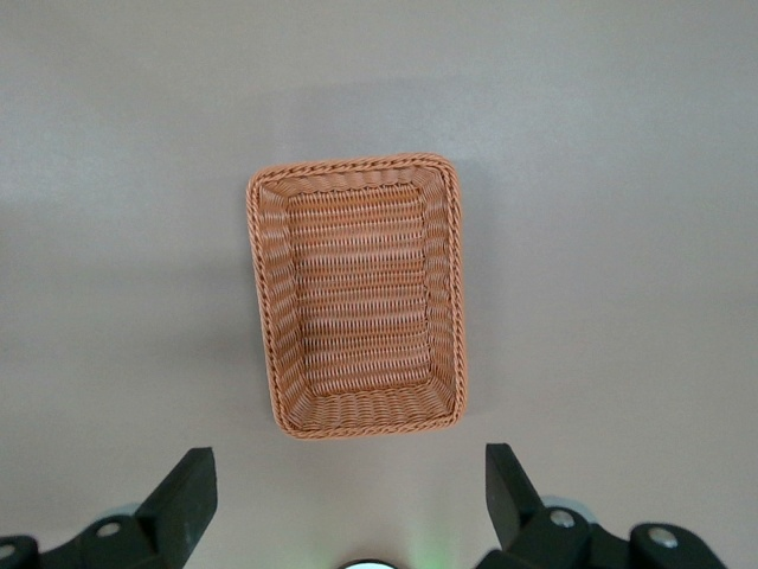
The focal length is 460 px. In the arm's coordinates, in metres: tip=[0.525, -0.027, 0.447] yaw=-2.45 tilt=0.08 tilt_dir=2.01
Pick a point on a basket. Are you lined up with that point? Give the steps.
Basket: pixel (357, 237)
Going straight down, the gripper lands at: (376, 268)
Gap right in the image ≈ -0.024 m
Gap up in the image ≈ 0.040 m
Image right, in the arm's axes = (cos(yaw), sin(yaw)) = (cos(-2.45), sin(-2.45)) = (-0.770, -0.638)
Image up, in the arm's axes = (-sin(yaw), cos(yaw)) = (0.638, -0.770)
Move = gap right × image right + gap up × image up = -0.024 × (-0.770, -0.638) + 0.040 × (0.638, -0.770) = (0.044, -0.015) m
New position = tip + move = (0.525, -0.027) + (0.044, -0.015) = (0.569, -0.042) m
Length of the move = √(0.044² + (-0.015)²) = 0.046 m
Lined up (within 0.02 m)? 0.046 ≥ 0.02, so no
